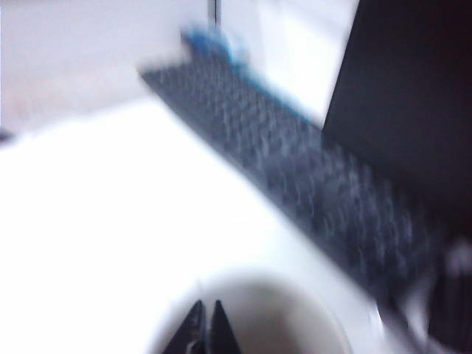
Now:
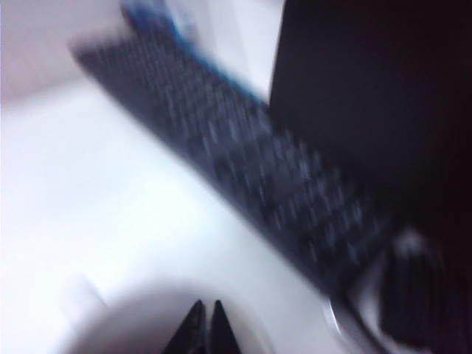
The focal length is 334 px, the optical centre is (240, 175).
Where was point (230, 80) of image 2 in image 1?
[282, 100]
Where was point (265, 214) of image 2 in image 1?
[315, 222]
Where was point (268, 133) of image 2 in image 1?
[317, 148]
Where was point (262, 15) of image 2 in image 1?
[313, 39]
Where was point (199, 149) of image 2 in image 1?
[252, 160]
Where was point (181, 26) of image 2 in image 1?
[235, 49]
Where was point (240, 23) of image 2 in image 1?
[290, 47]
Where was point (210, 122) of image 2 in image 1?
[262, 136]
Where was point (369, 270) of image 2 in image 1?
[418, 282]
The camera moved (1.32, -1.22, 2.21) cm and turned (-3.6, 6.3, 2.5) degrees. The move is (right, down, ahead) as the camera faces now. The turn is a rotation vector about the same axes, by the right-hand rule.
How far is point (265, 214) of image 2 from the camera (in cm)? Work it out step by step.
Same point in image 1: (315, 222)
Lens distortion: small
Corrected for the turn = (315, 222) rotated by (3.6, -6.3, -2.5) degrees = (278, 198)
Shift in y = 198 - 214 = -16 px
Pixels from centre = 198 - 175 = 23 px
Depth = (focal length * move down - pixels from centre * move ahead) / shift = (334 * (-1.22) - 23 * 2.21) / (-16) = (-407.48 - 50.83) / (-16) = -458.31 / (-16) = 28.6 cm
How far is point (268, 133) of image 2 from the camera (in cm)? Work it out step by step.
Same point in image 1: (317, 148)
Lens distortion: small
Corrected for the turn = (317, 148) rotated by (3.6, -6.3, -2.5) degrees = (278, 125)
Shift in x = 278 - 268 = 10 px
Pixels from centre = 278 - 240 = 38 px
Depth = (focal length * move right - pixels from centre * move ahead) / shift = (334 * 1.32 - 38 * 2.21) / 10 = (440.88 - 83.98) / 10 = 356.9 / 10 = 35.7 cm
